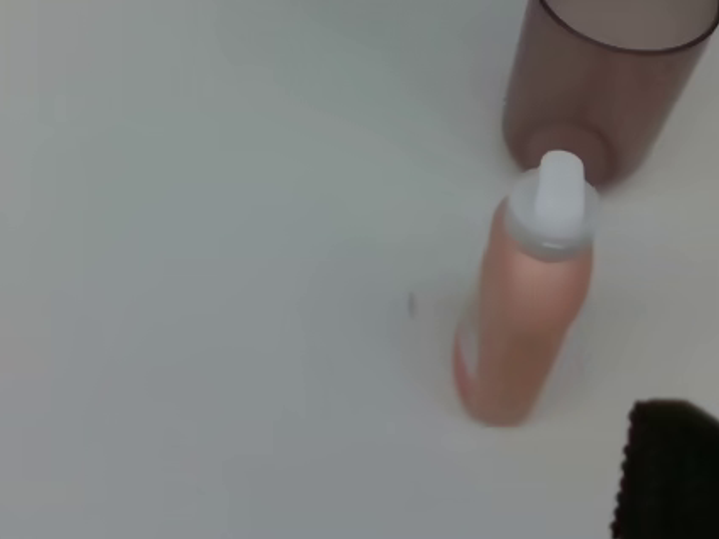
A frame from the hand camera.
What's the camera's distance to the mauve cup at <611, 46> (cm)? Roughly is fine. 37cm.
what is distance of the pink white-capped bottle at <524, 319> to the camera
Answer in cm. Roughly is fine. 33cm.
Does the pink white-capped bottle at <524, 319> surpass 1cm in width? Yes.
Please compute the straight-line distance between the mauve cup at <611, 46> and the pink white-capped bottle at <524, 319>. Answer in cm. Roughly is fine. 11cm.
